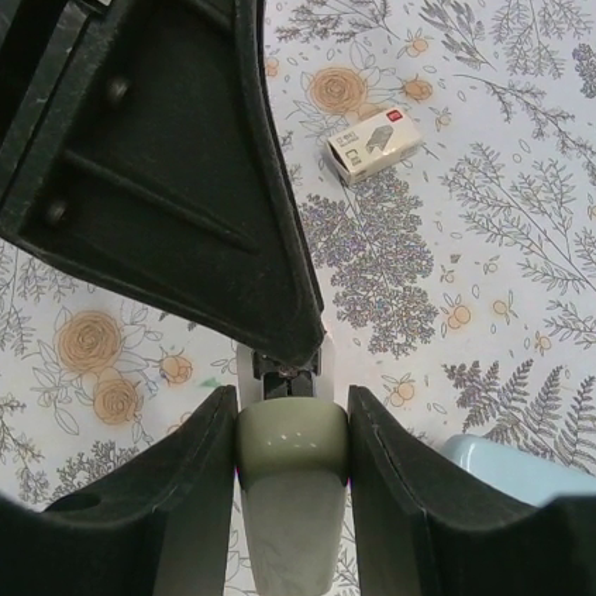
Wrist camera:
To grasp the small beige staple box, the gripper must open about 3.2 cm.
